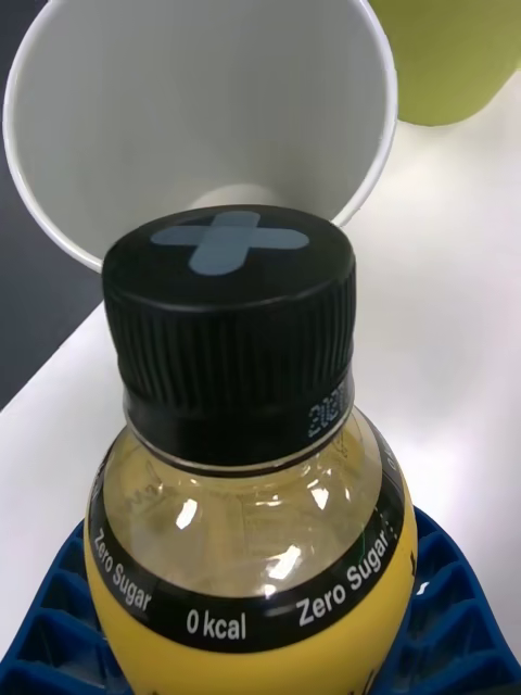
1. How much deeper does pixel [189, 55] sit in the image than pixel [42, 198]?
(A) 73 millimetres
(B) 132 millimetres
(A)
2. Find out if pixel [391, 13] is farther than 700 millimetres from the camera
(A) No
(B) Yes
(A)
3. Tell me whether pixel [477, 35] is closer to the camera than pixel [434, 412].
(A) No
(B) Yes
(B)
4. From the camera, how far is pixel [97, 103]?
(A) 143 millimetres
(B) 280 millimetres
(B)
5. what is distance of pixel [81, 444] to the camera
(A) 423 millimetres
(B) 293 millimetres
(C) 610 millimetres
(A)
